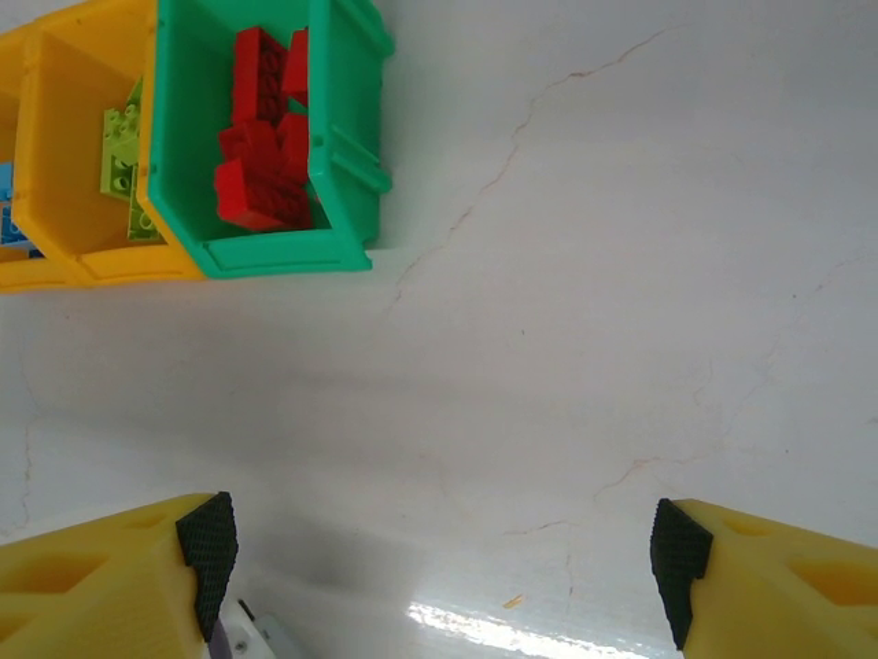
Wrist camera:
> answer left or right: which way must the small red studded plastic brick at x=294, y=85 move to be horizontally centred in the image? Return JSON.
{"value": "right"}
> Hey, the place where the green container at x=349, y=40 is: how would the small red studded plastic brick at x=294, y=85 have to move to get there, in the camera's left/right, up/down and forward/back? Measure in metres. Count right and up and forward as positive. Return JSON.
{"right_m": 0.039, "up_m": 0.011, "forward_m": -0.032}
